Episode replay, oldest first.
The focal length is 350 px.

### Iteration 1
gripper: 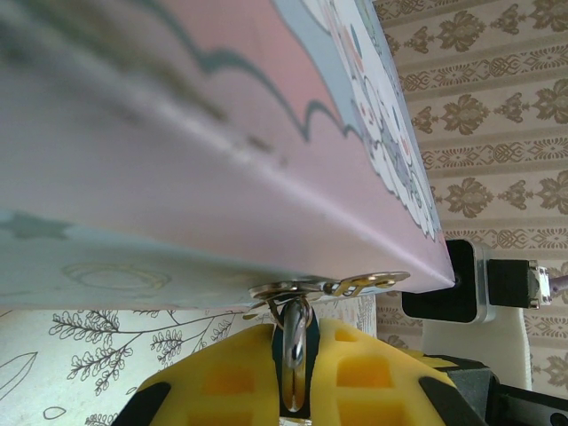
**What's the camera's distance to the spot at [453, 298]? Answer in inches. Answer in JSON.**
{"result_in": 6.8}

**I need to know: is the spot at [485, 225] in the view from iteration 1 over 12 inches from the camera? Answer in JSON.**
{"result": true}

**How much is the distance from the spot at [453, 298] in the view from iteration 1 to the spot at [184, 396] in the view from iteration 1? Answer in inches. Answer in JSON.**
{"result_in": 6.0}


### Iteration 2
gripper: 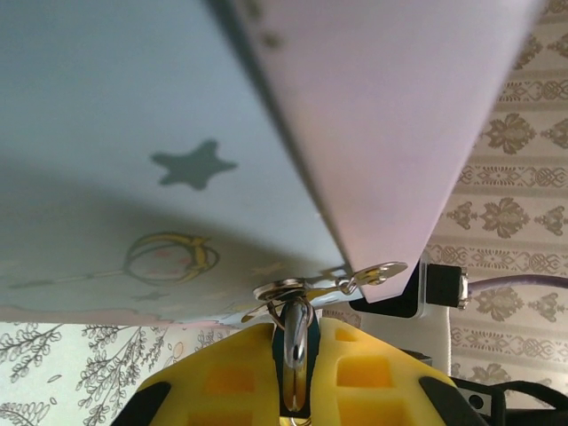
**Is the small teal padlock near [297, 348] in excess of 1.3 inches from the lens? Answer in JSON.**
{"result": true}

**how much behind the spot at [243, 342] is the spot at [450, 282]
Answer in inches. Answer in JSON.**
{"result_in": 4.4}

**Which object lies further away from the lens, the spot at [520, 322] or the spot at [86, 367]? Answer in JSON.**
{"result": "spot at [520, 322]"}


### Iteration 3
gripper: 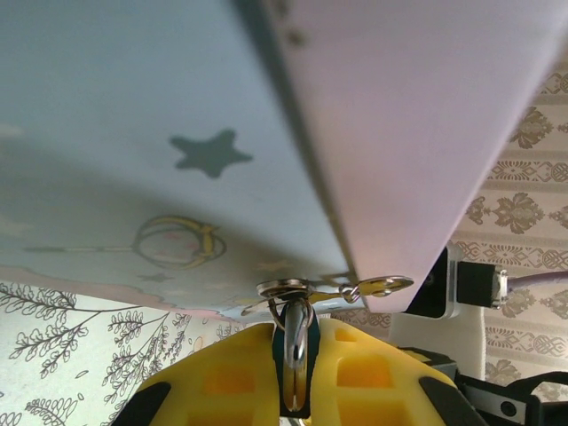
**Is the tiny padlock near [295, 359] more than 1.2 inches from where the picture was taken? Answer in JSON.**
{"result": true}

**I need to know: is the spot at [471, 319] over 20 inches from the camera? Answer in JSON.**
{"result": false}


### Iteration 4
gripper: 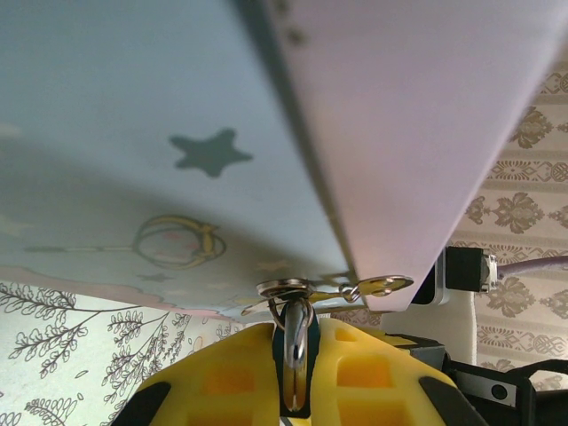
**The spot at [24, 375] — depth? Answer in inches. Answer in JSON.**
{"result_in": 3.9}

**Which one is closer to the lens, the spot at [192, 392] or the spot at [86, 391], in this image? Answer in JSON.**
{"result": "spot at [192, 392]"}

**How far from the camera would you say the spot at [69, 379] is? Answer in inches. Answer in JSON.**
{"result_in": 4.5}

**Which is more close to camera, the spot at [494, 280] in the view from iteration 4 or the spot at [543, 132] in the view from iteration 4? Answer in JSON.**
{"result": "spot at [494, 280] in the view from iteration 4"}


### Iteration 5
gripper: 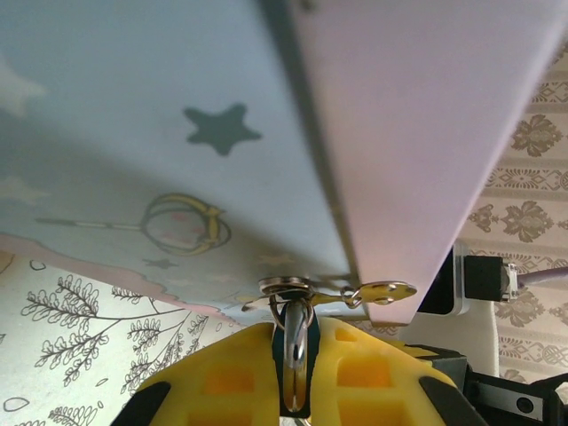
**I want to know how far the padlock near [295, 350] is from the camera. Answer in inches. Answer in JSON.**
{"result_in": 2.8}

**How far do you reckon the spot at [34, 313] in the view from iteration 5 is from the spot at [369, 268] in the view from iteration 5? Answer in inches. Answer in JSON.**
{"result_in": 3.6}

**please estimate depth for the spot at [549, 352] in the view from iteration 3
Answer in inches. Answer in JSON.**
{"result_in": 22.0}


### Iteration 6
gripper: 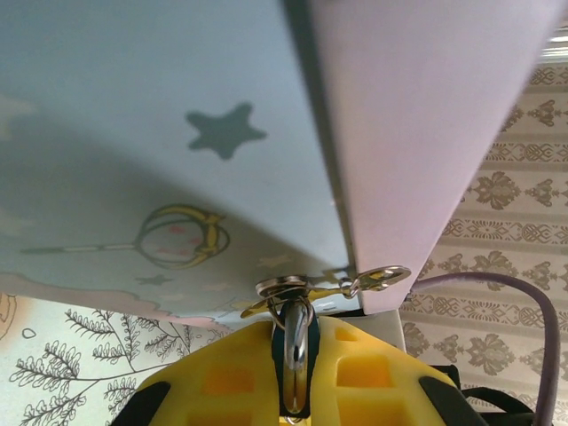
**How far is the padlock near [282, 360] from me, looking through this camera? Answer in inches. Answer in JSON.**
{"result_in": 2.9}

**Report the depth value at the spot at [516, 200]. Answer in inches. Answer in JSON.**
{"result_in": 23.5}

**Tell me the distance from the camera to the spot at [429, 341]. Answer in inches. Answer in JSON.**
{"result_in": 24.0}

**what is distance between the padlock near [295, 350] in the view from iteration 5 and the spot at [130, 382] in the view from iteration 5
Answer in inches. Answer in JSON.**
{"result_in": 3.7}

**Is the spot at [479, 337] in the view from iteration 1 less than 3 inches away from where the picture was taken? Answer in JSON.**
{"result": false}

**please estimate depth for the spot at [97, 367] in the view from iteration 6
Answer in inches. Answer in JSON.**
{"result_in": 5.2}

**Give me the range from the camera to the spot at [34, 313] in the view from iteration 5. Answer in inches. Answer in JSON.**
{"result_in": 3.7}

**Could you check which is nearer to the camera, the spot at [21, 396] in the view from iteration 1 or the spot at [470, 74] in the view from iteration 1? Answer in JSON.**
{"result": "spot at [21, 396] in the view from iteration 1"}

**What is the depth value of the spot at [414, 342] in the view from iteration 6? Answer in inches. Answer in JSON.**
{"result_in": 24.2}

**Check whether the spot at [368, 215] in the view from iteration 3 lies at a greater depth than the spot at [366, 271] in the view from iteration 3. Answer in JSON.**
{"result": false}

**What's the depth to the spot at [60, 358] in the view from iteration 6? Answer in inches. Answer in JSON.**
{"result_in": 4.5}

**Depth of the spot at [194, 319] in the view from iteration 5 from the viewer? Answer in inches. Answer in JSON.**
{"result_in": 6.8}

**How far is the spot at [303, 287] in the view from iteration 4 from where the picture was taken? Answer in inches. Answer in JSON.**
{"result_in": 3.1}

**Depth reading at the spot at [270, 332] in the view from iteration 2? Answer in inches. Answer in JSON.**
{"result_in": 3.3}

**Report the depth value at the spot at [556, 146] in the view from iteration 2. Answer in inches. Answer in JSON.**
{"result_in": 21.9}

